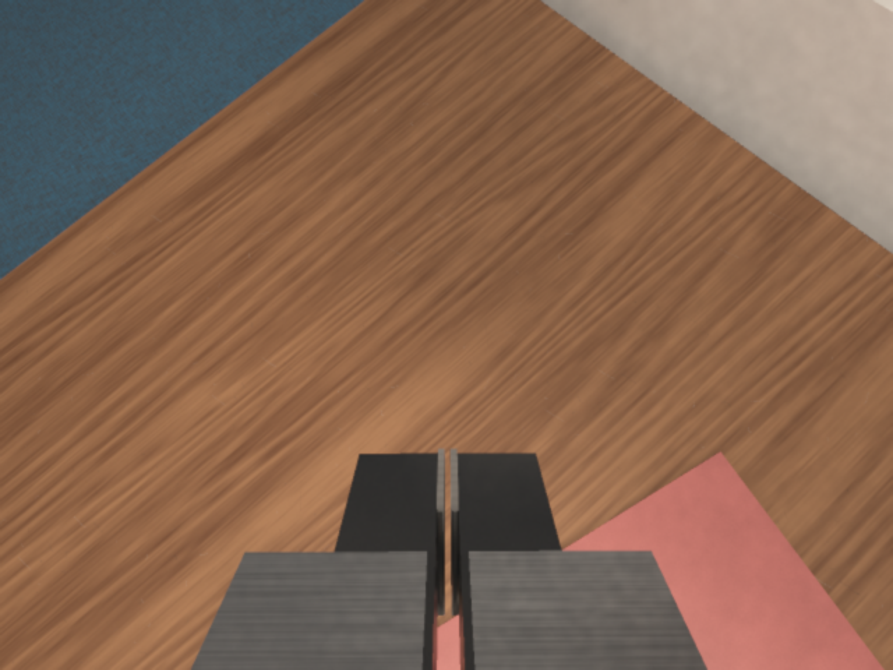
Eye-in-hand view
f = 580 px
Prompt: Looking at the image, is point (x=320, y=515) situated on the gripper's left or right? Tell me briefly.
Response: To reach point (x=320, y=515), the hand has to go left.

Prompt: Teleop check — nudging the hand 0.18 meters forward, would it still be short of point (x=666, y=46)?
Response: Yes.

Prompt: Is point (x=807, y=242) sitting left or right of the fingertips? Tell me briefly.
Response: To line up with point (x=807, y=242), the gripper must shift right.

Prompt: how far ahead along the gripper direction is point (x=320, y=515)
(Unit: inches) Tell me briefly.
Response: The axial distance from the jaws to point (x=320, y=515) is 8.7 inches.

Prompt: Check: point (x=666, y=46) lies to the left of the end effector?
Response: No.

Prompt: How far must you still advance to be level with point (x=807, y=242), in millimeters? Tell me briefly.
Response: Along where the gripper points, the separation between its tips and point (x=807, y=242) is 297 millimeters.

